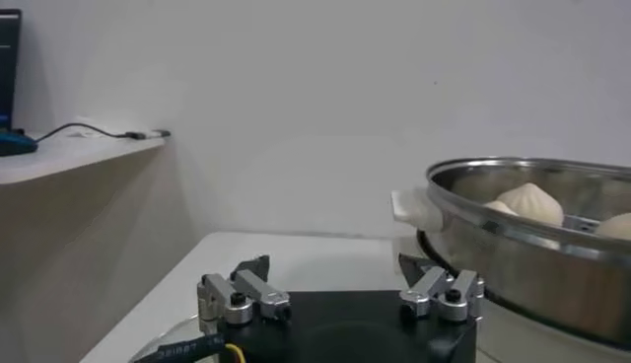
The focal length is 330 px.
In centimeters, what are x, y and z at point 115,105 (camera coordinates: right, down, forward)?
(-42.9, -17.5, 69.3)

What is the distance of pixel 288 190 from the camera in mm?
711

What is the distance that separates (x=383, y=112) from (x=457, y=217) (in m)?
0.401

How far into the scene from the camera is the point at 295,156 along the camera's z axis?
687 mm

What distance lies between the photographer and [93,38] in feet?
2.157

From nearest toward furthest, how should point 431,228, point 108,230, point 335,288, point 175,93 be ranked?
point 431,228
point 335,288
point 175,93
point 108,230

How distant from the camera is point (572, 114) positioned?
59.9cm

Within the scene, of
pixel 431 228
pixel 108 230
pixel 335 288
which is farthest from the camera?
pixel 108 230

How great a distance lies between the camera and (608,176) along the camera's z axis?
0.399 metres

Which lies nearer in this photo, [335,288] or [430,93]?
[335,288]

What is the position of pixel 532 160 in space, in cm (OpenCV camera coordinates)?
(29.2, -3.6, 43.4)

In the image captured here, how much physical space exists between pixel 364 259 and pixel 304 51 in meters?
0.415

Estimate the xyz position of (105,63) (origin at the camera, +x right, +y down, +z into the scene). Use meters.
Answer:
(-0.438, -0.256, 0.670)

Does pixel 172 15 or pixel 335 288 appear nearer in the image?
pixel 335 288

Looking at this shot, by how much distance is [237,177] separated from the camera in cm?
71.3

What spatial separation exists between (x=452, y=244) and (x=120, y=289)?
2.796 feet

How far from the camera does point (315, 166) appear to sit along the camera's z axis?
689mm

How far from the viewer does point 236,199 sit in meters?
0.729

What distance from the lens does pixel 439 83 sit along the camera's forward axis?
0.614 meters

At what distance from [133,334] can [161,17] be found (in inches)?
22.42

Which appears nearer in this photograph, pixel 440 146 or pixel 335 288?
pixel 335 288

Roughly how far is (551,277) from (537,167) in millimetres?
260

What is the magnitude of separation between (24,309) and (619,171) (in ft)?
4.296
